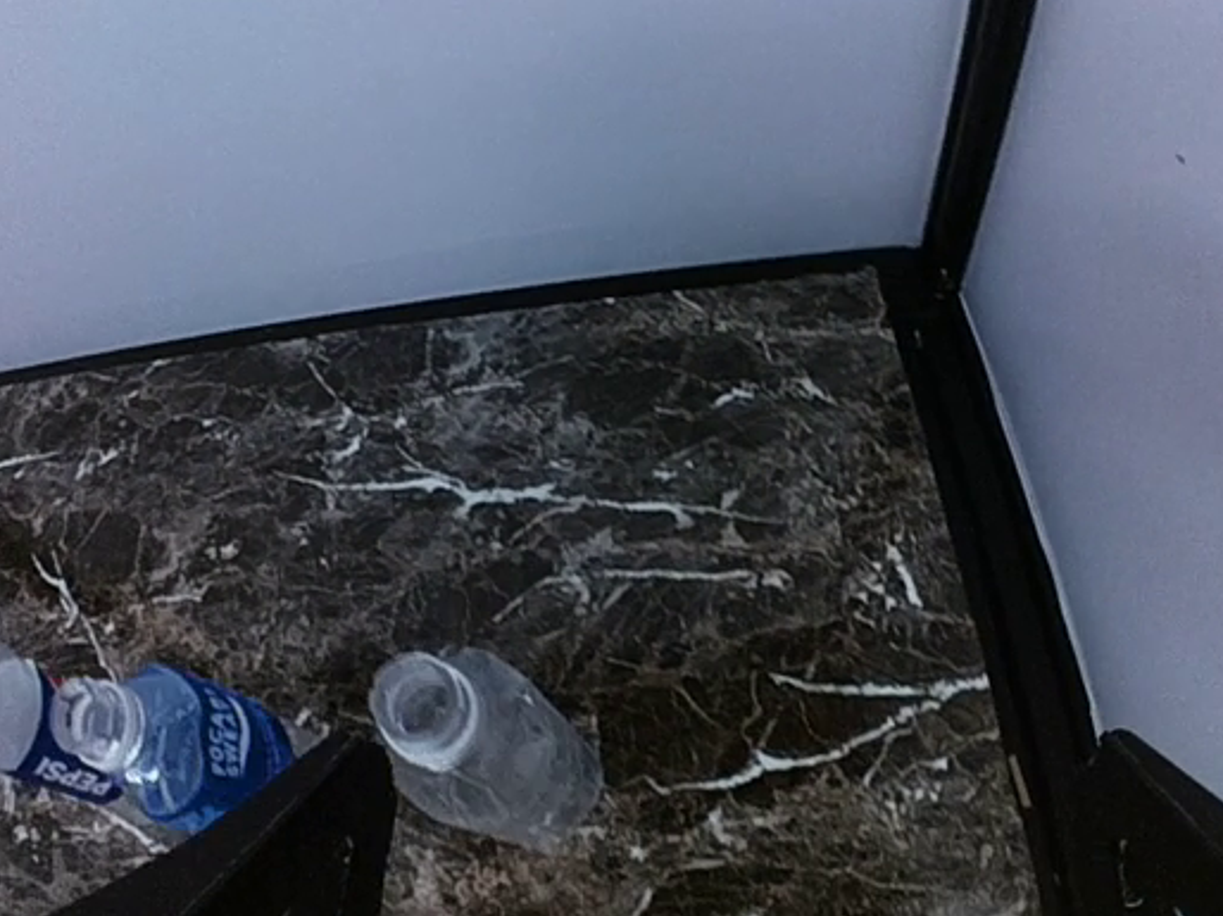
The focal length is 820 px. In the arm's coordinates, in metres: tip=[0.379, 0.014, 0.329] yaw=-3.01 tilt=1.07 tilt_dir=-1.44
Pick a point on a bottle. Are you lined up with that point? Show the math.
Bottle: at (189, 743)
Spot straight below the gripper: (745, 864)
Gap right in the picture ≈ -0.197 m
Gap up in the picture ≈ 0.014 m
Picture right, in the arm's axes = (cos(yaw), sin(yaw)) = (cos(-3.01), sin(-3.01)) = (-0.991, -0.131)
Picture up, in the arm's axes = (-sin(yaw), cos(yaw)) = (0.131, -0.991)
Move = gap right × picture right + gap up × picture up = -0.197 × (-0.991, -0.131) + 0.014 × (0.131, -0.991) = (0.197, 0.012) m
Target = tip + move = (0.379, 0.014) + (0.197, 0.012) = (0.576, 0.026) m
Length of the move = √(0.197² + 0.012²) = 0.197 m
Lined up (within 0.02 m)? 0.197 ≥ 0.02, so no
